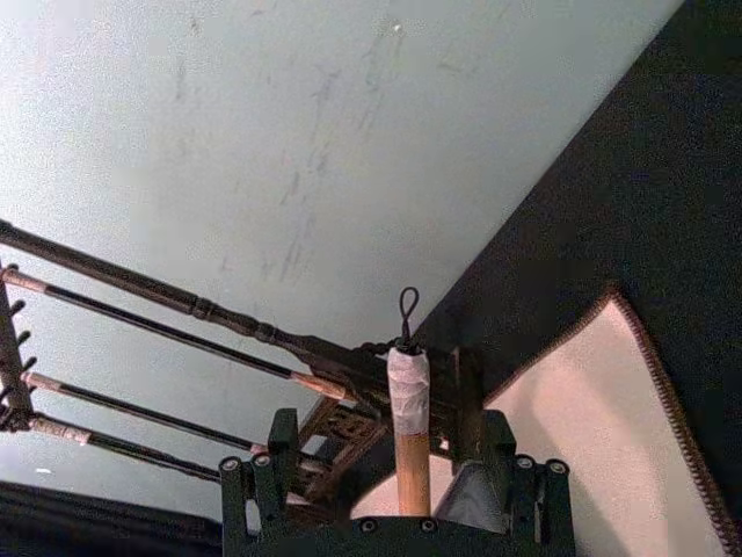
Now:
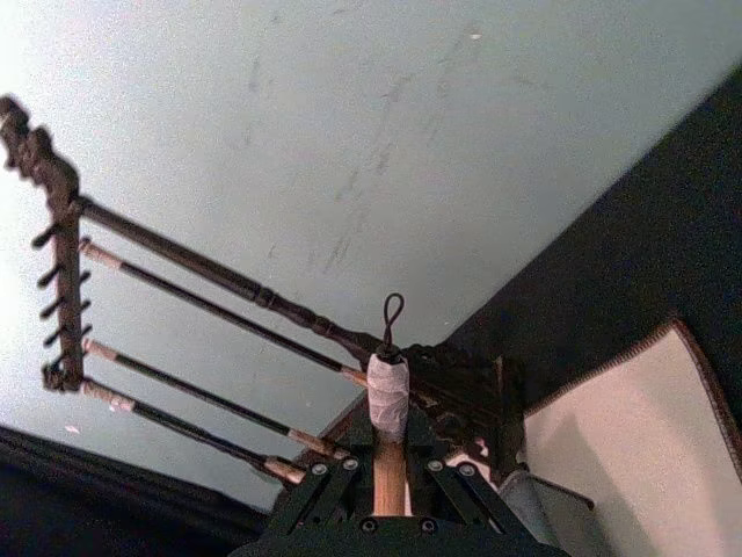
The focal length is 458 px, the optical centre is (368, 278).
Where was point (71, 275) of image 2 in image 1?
[0, 307]
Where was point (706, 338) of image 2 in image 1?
[641, 306]
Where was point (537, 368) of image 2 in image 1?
[492, 355]
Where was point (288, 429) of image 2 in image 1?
[251, 445]
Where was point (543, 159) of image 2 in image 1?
[480, 146]
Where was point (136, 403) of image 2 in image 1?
[92, 434]
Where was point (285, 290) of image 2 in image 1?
[243, 302]
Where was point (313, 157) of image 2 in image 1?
[252, 163]
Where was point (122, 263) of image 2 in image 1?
[46, 288]
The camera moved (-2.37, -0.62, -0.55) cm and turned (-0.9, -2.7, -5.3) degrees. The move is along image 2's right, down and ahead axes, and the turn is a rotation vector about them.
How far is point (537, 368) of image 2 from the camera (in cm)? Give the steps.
In image 1: (492, 355)
Lens distortion: small
With the camera's turn undone = (492, 355) rotated by (0.9, 2.7, 5.3) degrees = (508, 361)
Parallax in x = 508 − 537 = -29 px
Pixels from centre = 508 − 368 = 140 px
Depth = (focal length × move right − pixels from centre × move ahead) / parallax = (458 × (-2.37) − 140 × (-0.55)) / (-29) = (-1085.46 − (-77)) / (-29) = -1008.46 / (-29) = 34.8 cm
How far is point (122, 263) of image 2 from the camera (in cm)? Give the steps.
In image 1: (46, 288)
Lens distortion: small
With the camera's turn undone = (46, 288) rotated by (0.9, 2.7, 5.3) degrees = (78, 253)
Parallax in x = 78 − 122 = -44 px
Pixels from centre = 78 − 368 = -290 px
Depth = (focal length × move right − pixels from centre × move ahead) / parallax = (458 × (-2.37) − (-290) × (-0.55)) / (-44) = (-1085.46 − 159.5) / (-44) = -1244.96 / (-44) = 28.3 cm
